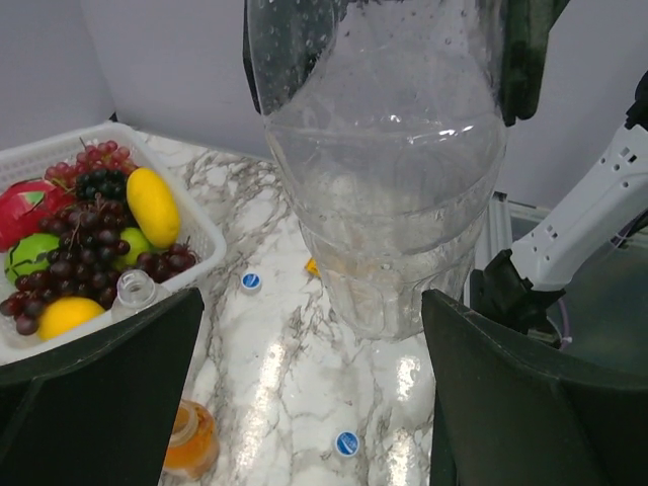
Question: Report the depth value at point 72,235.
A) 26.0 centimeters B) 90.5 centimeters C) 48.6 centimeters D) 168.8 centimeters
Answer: C

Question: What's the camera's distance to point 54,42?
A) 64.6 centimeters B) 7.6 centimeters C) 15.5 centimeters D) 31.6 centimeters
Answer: A

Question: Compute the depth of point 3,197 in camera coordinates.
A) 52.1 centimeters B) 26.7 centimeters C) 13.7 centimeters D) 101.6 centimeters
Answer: A

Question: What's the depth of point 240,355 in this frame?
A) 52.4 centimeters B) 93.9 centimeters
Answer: A

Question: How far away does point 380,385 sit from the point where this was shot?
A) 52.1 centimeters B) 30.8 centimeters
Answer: A

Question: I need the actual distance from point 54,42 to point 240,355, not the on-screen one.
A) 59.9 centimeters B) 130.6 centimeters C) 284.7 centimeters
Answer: A

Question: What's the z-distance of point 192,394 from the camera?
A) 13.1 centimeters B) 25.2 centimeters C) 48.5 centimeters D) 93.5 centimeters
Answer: C

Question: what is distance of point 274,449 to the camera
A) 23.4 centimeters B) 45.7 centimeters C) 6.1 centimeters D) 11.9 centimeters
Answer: B

